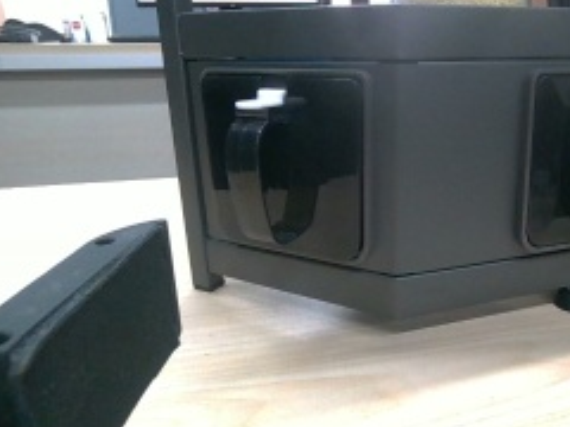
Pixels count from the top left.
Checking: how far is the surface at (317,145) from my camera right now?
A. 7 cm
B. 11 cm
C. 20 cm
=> C
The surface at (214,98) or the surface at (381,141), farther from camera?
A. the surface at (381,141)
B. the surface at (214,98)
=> B
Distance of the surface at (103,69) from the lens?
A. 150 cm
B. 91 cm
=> A
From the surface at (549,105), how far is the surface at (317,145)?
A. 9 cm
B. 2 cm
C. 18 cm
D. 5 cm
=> A
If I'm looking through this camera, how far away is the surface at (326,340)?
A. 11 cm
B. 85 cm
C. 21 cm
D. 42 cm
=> C
